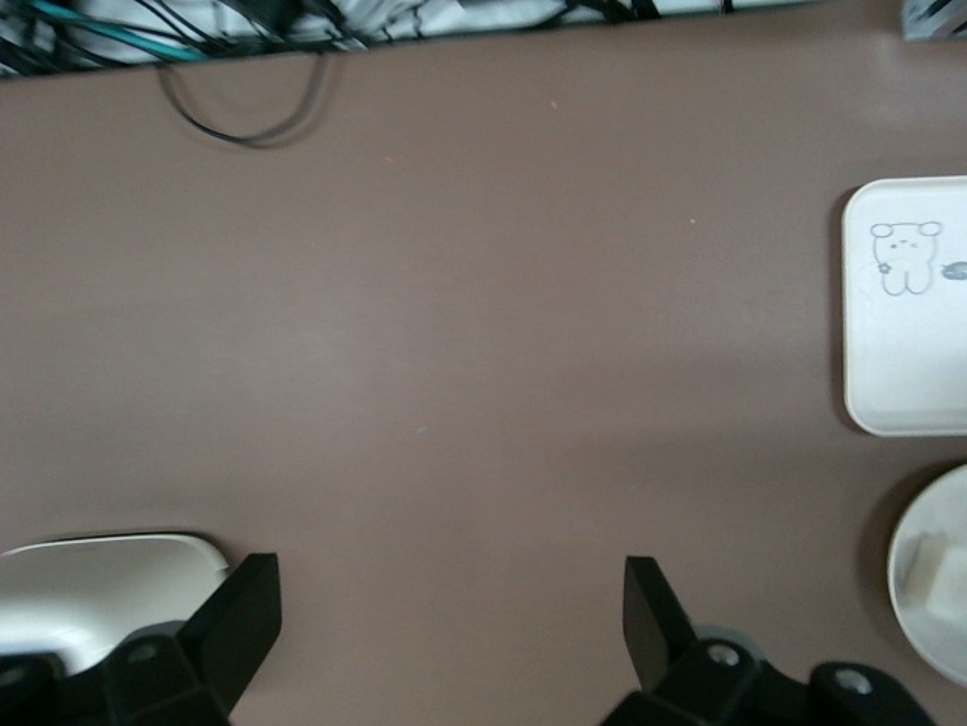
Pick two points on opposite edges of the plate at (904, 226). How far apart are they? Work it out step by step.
Physical size ≈ 22.0 cm
Opposite edges: (905, 180), (905, 434)
Size in the image = 434 - 180 = 254 px
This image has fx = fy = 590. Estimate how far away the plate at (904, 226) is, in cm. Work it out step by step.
Distance = focal length · physical size / size in the image = 590 · 22.0 / 254 = 51.1 cm
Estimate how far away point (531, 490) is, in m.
0.53
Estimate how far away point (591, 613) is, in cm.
52.7
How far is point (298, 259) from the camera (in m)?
0.53
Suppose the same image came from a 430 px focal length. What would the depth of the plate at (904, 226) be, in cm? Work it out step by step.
Distance = focal length · physical size / size in the image = 430 · 22.0 / 254 = 37.2 cm
